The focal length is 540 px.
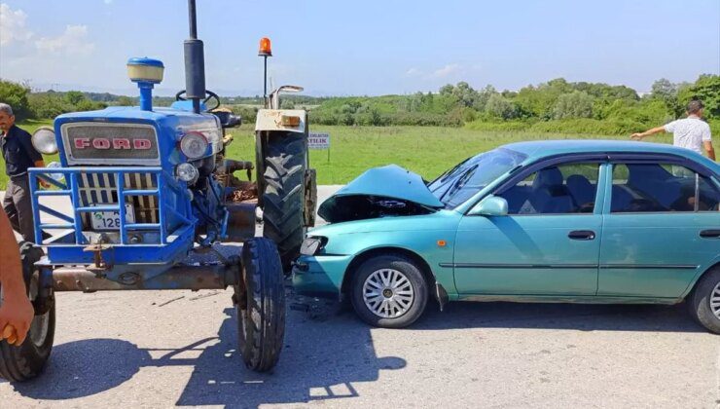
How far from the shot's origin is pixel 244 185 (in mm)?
6785

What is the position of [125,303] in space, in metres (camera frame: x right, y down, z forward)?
(-2.24, 0.94, 5.12)

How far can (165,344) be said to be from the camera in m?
4.21

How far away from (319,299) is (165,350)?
1.53m

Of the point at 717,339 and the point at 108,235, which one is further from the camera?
the point at 717,339

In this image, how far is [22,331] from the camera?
1856mm

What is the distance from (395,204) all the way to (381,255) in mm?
708

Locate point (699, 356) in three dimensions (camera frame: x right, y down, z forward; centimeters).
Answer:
(254, 114, 402)

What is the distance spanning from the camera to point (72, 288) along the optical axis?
3377 millimetres

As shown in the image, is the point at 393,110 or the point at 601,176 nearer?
the point at 601,176

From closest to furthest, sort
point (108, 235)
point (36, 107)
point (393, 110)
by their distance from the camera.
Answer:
point (108, 235) → point (36, 107) → point (393, 110)

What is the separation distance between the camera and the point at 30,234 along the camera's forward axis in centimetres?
574

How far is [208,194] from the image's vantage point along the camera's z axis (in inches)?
185

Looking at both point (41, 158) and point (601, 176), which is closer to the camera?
point (601, 176)

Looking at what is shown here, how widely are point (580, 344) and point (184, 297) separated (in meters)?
3.61

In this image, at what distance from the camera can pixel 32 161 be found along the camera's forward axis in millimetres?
5750

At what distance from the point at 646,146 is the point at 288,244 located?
334 cm

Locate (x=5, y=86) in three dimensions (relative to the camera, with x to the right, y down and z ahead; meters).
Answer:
(-19.09, -6.36, 28.95)

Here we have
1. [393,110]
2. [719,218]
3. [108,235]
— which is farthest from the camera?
[393,110]

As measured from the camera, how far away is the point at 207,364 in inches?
153

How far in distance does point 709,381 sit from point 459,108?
2275 inches

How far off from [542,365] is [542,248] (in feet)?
2.99

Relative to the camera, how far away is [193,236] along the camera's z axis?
3.94m
